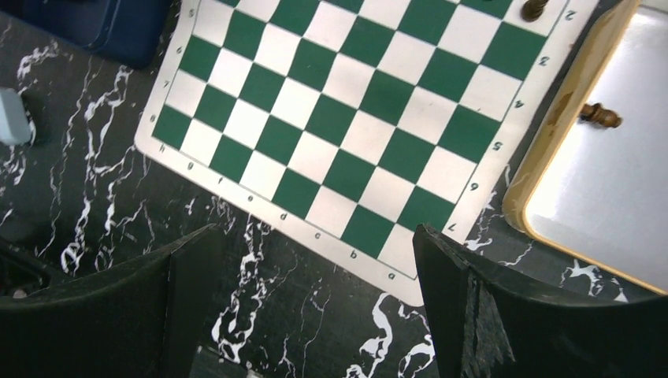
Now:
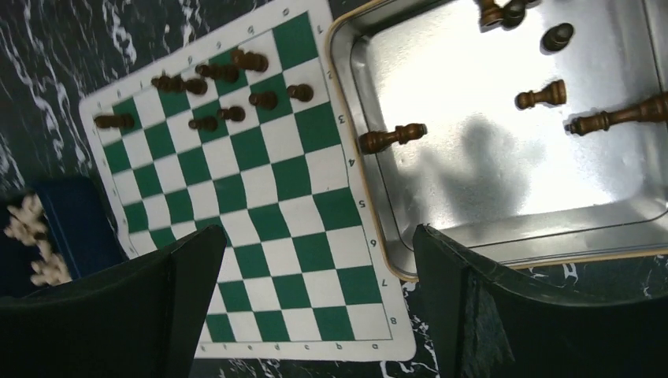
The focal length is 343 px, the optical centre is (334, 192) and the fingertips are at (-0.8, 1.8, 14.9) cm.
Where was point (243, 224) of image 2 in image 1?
[356, 80]
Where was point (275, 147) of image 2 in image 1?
[454, 36]
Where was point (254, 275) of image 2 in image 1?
[320, 134]
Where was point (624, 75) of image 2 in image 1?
out of view
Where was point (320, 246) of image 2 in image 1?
[418, 154]
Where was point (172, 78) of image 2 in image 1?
out of view
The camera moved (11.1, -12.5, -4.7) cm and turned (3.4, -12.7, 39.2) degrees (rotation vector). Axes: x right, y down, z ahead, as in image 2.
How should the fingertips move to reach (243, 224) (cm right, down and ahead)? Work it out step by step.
Match in image 1: (356, 80)
Lens distortion: small
Without the rotation = (356, 80) rotated by (-3.4, 12.7, -39.2) degrees = (357, 86)
Disparity in y = 86 - 224 = -138 px
Pixels from centre = 86 - 192 = -106 px
Depth = (focal length * move down - pixels from centre * move ahead) / disparity = (343 * (-12.5) - (-106) * (-4.7)) / (-138) = (-4287.5 - 498.2) / (-138) = -4785.7 / (-138) = 34.7 cm
Right of the camera = (x - centre x) * depth / focal length = (243 - 334) * 34.7 / 343 = -9.2 cm
Down from the camera = (y - centre y) * depth / focal length = (224 - 192) * 34.7 / 343 = 3.2 cm
Offset = (right, down, depth) - fingertips = (-9.2, 3.2, 34.7) - (-0.8, 1.8, 14.9) = (-8.4, 1.4, 19.8) cm
Would the fingertips close on that exact spot? no
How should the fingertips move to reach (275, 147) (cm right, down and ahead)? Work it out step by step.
Match in image 1: (454, 36)
Lens distortion: small
Without the rotation = (454, 36) rotated by (-3.4, 12.7, -39.2) degrees = (406, -18)
Disparity in y = -18 - 147 = -165 px
Pixels from centre = -18 - 192 = -210 px
Depth = (focal length * move down - pixels from centre * move ahead) / disparity = (343 * (-12.5) - (-210) * (-4.7)) / (-165) = (-4287.5 - 987) / (-165) = -5274.5 / (-165) = 32.0 cm
Right of the camera = (x - centre x) * depth / focal length = (275 - 334) * 32.0 / 343 = -5.5 cm
Down from the camera = (y - centre y) * depth / focal length = (147 - 192) * 32.0 / 343 = -4.2 cm
Offset = (right, down, depth) - fingertips = (-5.5, -4.2, 32.0) - (-0.8, 1.8, 14.9) = (-4.7, -6.0, 17.1) cm
Would the fingertips close on that exact spot? no
